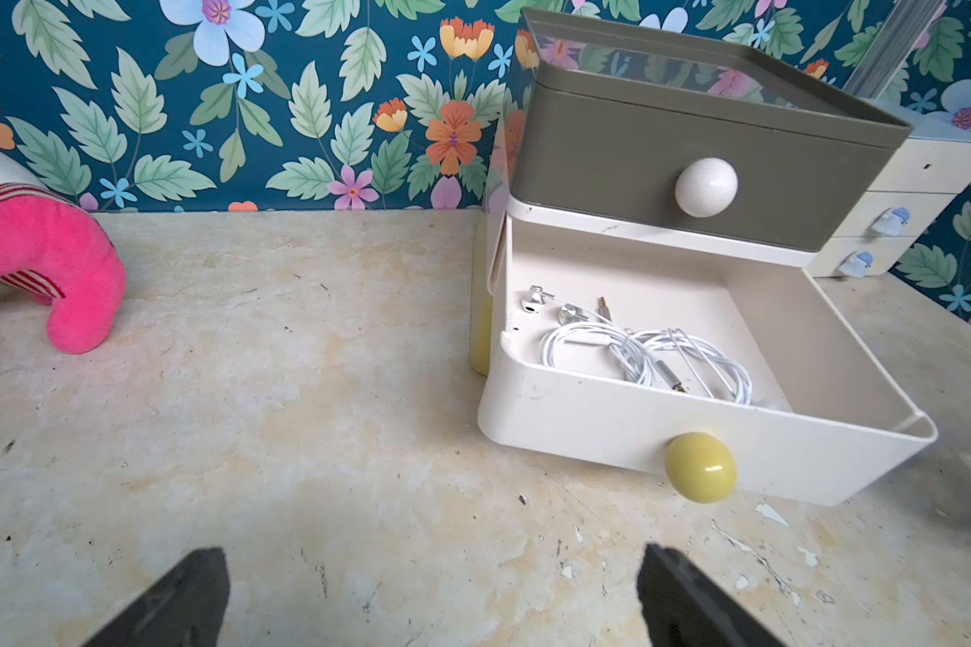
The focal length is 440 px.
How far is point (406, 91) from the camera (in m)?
0.50
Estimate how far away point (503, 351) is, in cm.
20.3
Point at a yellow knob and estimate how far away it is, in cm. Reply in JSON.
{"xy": [698, 458], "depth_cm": 19.5}
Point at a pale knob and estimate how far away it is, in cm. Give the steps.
Pixel: (707, 186)
Edges: (686, 167), (726, 206)
Span in pixels = √((726 - 686)² + (206 - 167)²) = 56 px
Actual span ≈ 2.8 cm
Distance = focal length · actual span / span in pixels = 440 · 2.8 / 56 = 22.0 cm
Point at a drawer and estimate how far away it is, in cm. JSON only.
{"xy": [922, 206], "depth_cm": 51.9}
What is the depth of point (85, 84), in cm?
42.7
